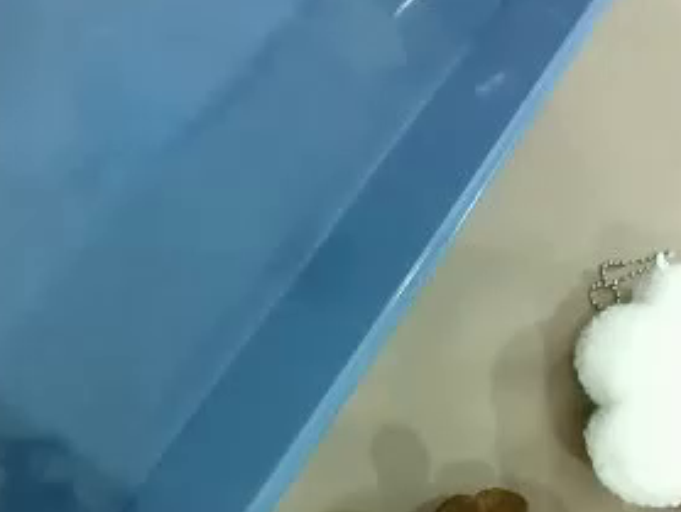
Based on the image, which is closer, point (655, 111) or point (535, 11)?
point (535, 11)

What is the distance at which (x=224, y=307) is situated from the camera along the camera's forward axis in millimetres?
248

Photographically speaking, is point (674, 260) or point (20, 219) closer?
point (20, 219)

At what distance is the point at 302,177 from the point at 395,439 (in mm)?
83

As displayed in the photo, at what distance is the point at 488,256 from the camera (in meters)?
0.286

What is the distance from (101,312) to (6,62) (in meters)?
0.079

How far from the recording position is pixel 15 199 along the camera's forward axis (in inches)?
9.25

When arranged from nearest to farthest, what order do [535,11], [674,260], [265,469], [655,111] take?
[265,469] → [535,11] → [674,260] → [655,111]

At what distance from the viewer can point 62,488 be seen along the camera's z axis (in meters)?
0.221

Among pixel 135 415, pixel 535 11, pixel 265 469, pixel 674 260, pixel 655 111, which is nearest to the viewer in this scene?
pixel 265 469

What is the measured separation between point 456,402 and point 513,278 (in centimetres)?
4.7

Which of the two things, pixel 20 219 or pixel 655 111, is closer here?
pixel 20 219

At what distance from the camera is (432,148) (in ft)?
0.788

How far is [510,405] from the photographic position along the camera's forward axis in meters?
0.276

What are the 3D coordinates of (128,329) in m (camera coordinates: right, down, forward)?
(-0.058, 0.020, 0.237)

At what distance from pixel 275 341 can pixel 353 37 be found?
0.362 feet

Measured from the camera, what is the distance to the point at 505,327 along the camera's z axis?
28.2cm

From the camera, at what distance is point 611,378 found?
0.268 meters

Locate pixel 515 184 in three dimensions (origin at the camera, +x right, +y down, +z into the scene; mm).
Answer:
(59, -24, 296)

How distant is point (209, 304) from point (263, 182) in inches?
1.60

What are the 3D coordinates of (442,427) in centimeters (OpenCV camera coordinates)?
(3.2, 5.2, 26.6)

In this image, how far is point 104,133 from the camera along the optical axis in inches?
9.76

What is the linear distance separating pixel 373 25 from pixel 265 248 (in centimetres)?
8.4
